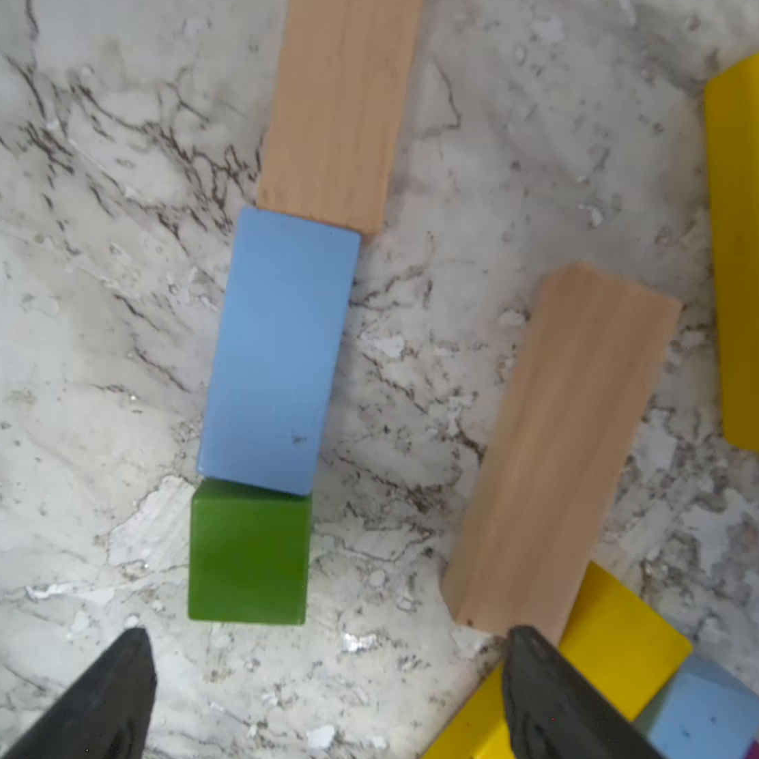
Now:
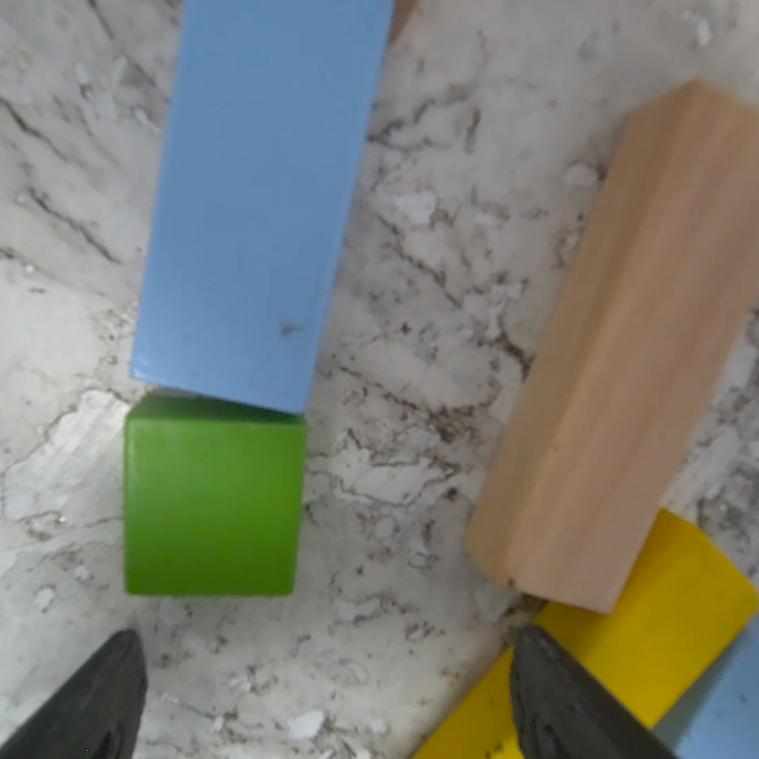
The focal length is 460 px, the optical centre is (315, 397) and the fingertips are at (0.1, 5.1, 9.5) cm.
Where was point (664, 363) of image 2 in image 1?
[577, 455]
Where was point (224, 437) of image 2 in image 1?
[254, 510]
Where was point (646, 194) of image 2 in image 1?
[549, 338]
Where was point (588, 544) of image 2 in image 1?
[530, 593]
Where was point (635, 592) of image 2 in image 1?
[575, 634]
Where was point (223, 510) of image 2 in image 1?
[255, 561]
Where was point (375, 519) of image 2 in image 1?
[370, 570]
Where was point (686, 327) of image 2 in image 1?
[591, 429]
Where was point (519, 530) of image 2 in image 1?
[473, 581]
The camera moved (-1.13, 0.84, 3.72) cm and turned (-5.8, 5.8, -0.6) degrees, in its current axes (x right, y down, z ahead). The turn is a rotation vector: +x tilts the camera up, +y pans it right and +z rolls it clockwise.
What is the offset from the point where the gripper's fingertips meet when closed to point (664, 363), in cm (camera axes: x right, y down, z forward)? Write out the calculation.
Same point in image 1: (577, 455)
Lens distortion: small
Without the rotation = (577, 455) rotated by (5.8, -5.8, 0.6) degrees = (516, 409)
Shift in x = 516 - 664 = -148 px
Pixels from centre = 516 - 315 = 201 px
Depth = (focal length * move right - pixels from centre * move ahead) / shift = (460 * (-1.13) - 201 * 3.72) / (-148) = (-519.8 - 747.72) / (-148) = -1267.52 / (-148) = 8.6 cm
Right of the camera = (x - centre x) * depth / focal length = (664 - 315) * 8.6 / 460 = 6.5 cm
Down from the camera = (y - centre y) * depth / focal length = (363 - 397) * 8.6 / 460 = -0.6 cm
Offset = (right, down, depth) - fingertips = (6.5, -0.6, 8.6) - (0.1, 5.1, 9.5) = (6.4, -5.7, -0.9) cm
Is that point where the fingertips would close? no
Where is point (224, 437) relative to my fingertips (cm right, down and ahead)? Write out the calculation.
Same point in image 1: (254, 510)
Lens distortion: small, but non-square pixels can throw off triangulation
Depth: about 7.5 cm
Right of the camera = (x - centre x) * depth / focal length = (224 - 315) * 7.5 / 460 = -1.5 cm
Down from the camera = (y - centre y) * depth / focal length = (437 - 397) * 7.5 / 460 = 0.7 cm
Offset = (right, down, depth) - fingertips = (-1.5, 0.7, 7.5) - (0.1, 5.1, 9.5) = (-1.6, -4.4, -2.0) cm
Is that point where the fingertips would close? no
